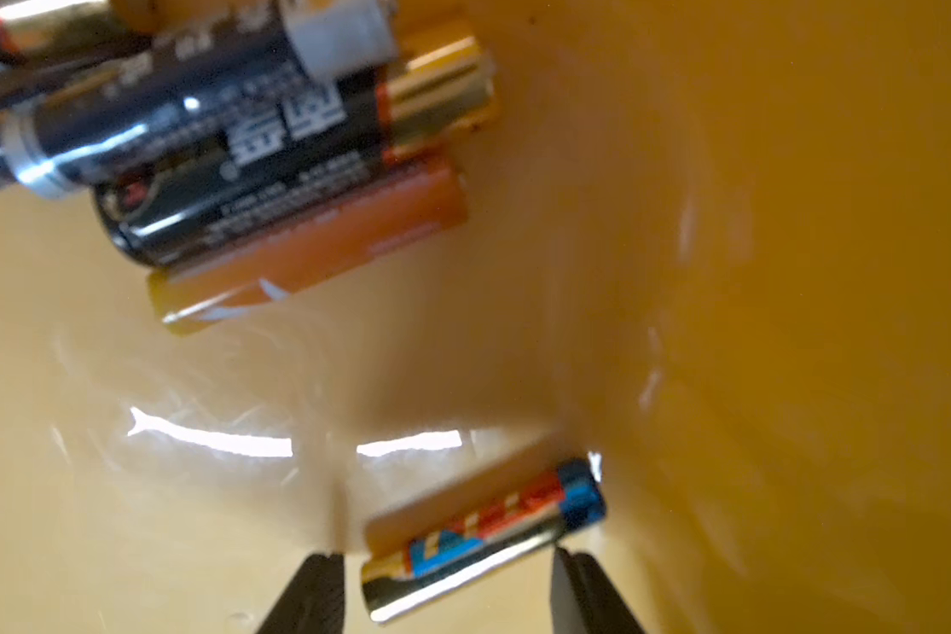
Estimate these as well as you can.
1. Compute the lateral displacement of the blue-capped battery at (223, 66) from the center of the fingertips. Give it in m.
Left 0.023 m.
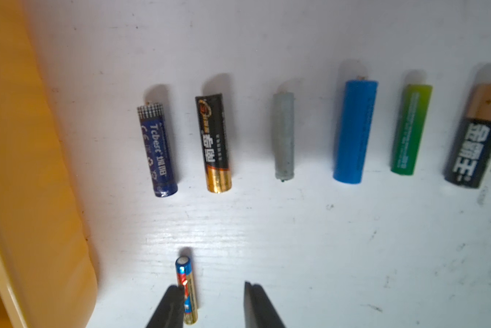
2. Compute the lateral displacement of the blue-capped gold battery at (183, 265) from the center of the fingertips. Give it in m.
Left 0.018 m.
